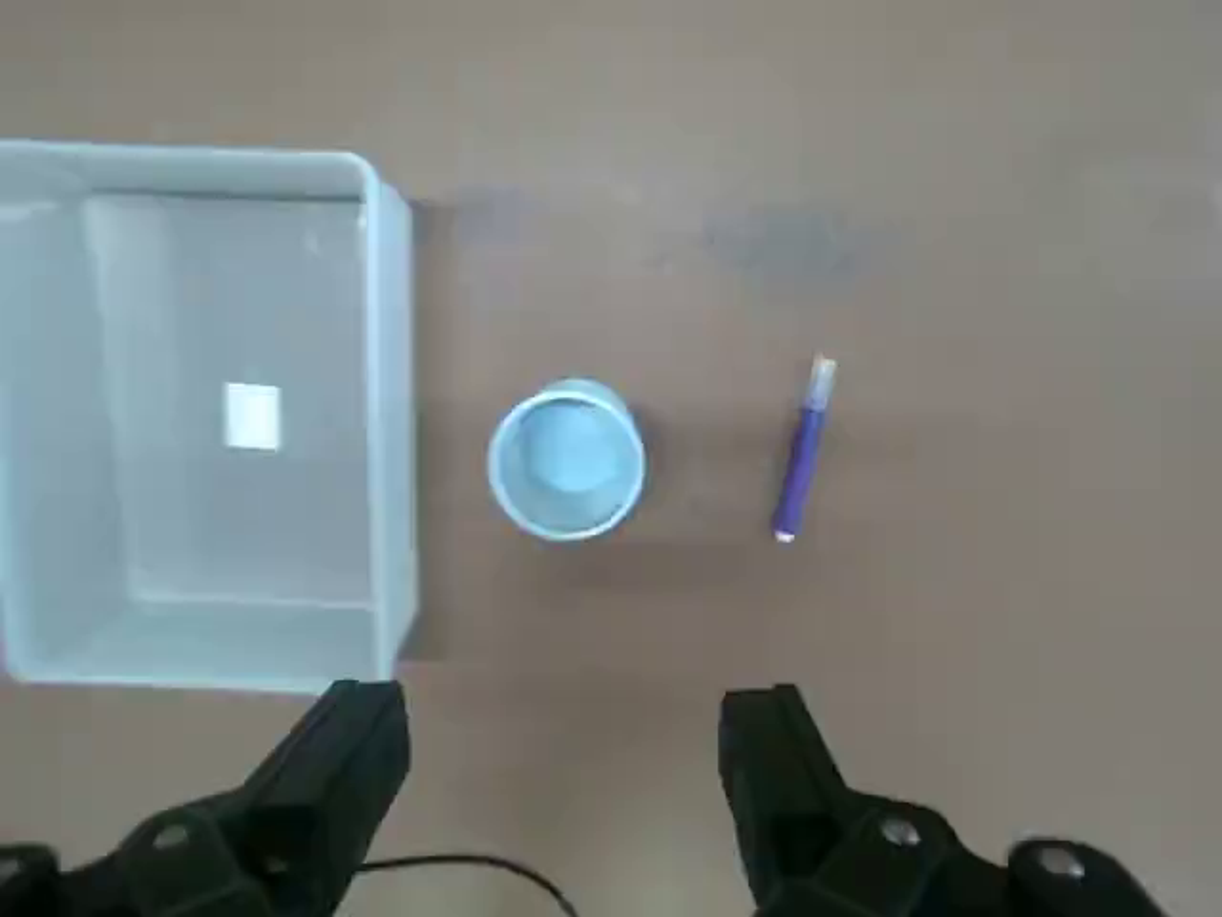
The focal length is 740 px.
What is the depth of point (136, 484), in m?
0.536
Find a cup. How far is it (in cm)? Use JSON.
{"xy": [568, 465], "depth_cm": 51.7}
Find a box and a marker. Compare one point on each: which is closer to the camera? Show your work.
Box: pixel (392, 383), depth: about 45.4 cm
Marker: pixel (802, 461), depth: about 51.7 cm
Depths: 45.4 < 51.7
Closer: box
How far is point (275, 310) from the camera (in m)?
0.507
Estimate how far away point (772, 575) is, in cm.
54.7
